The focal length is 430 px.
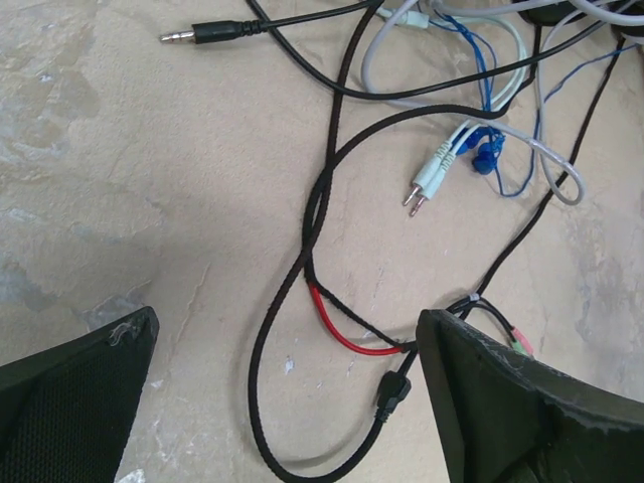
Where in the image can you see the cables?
(320, 206)

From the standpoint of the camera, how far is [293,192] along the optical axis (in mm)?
219

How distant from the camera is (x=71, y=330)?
15.6 centimetres

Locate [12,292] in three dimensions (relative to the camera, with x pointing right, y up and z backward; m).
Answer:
(-0.106, -0.017, -0.145)

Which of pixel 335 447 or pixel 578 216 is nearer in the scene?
pixel 335 447

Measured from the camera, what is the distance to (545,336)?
372 millimetres

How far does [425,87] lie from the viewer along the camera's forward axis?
0.289 meters

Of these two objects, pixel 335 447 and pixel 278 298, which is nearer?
pixel 278 298

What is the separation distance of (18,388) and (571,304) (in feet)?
1.442

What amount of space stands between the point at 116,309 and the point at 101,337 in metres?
0.060

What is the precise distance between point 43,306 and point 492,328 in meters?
0.284

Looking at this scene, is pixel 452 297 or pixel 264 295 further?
pixel 452 297

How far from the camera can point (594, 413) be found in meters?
0.065

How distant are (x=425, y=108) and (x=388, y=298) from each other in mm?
118

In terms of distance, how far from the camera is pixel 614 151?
1.619 ft

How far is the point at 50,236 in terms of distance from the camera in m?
0.153

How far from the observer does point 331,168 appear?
22.9cm

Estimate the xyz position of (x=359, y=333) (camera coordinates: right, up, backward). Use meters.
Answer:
(0.021, -0.051, -0.241)
